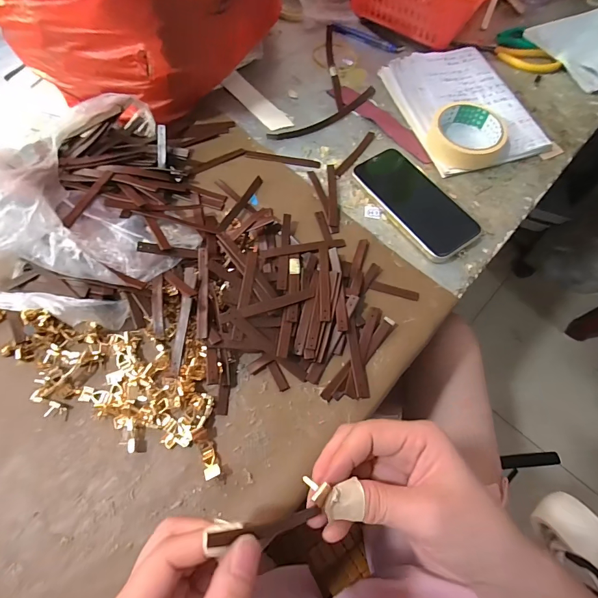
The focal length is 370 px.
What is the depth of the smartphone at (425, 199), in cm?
43.1
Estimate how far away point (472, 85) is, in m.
0.50
